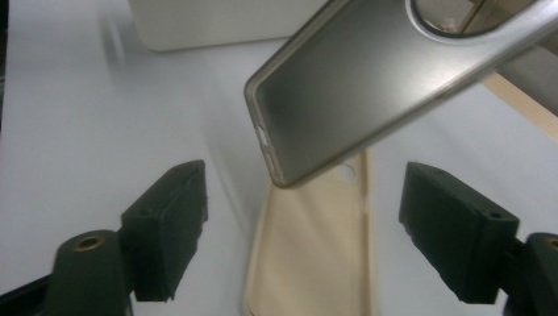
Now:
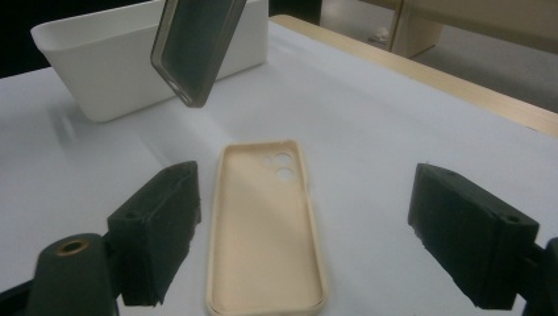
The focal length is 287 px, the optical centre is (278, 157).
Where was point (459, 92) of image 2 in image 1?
[549, 128]
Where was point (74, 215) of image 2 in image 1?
[112, 153]
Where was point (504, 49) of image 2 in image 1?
out of view
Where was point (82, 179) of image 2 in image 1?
[125, 113]
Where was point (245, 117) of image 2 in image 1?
hidden
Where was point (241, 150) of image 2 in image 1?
hidden
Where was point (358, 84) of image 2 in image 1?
hidden
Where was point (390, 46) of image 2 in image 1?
hidden
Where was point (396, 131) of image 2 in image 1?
[475, 157]
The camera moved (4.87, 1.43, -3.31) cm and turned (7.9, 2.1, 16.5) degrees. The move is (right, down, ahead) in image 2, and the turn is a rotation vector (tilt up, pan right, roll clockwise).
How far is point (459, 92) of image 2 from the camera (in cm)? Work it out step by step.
In image 1: (549, 128)
Lens distortion: small
Without the rotation = (549, 128) rotated by (-7.9, -2.1, -16.5) degrees = (512, 97)
Disparity in x = 512 - 459 = 53 px
Pixels from centre = 512 - 278 = 234 px
Depth = (focal length * move right - pixels from centre * move ahead) / disparity = (287 * 4.87 - 234 * (-3.31)) / 53 = (1397.69 - (-774.54)) / 53 = 2172.23 / 53 = 41.0 cm
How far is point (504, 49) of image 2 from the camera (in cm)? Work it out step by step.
In image 1: out of view, so can't triangulate
Depth ~ 205.0 cm
